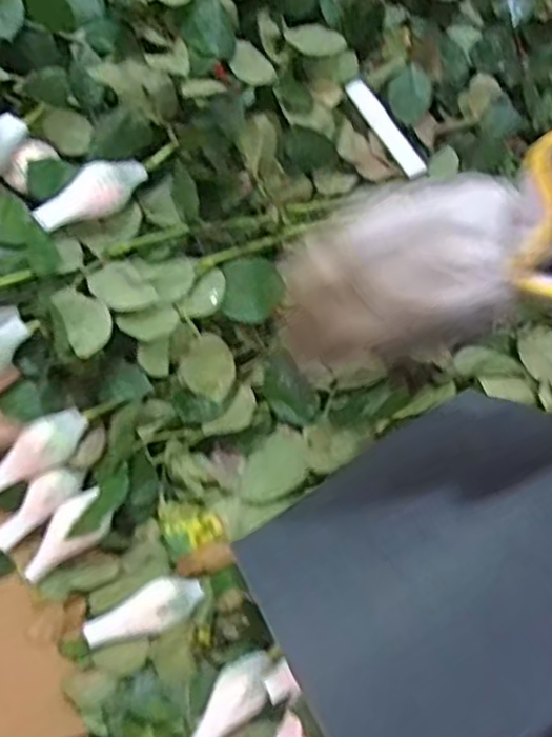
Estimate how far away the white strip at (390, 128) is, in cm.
61.4
